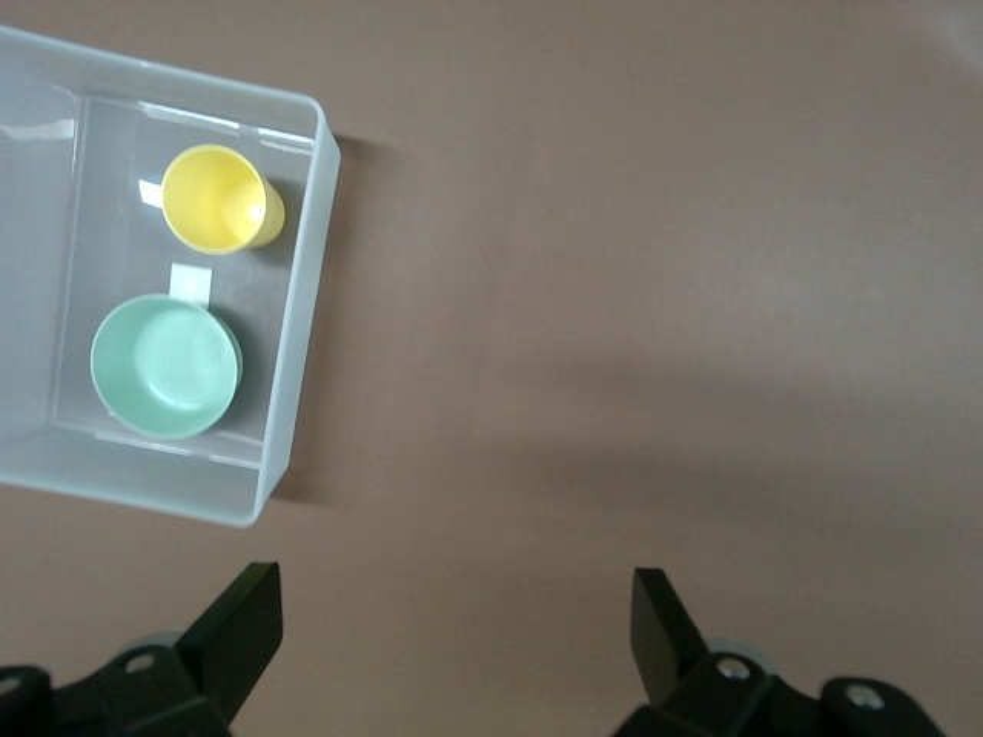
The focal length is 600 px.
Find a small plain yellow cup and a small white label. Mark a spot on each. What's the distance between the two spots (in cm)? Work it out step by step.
Small plain yellow cup: at (223, 208), depth ≈ 50.8 cm
Small white label: at (189, 280), depth ≈ 52.6 cm
Difference in the image plane ≈ 7.0 cm
Depth difference = 52.6 - 50.8 = 1.8 cm
Distance = √(difference in the image plane² + depth difference²) = √(7.0² + 1.8²) = 7.2 cm
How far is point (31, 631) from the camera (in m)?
0.565
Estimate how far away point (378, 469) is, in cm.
55.7
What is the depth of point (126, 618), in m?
0.567
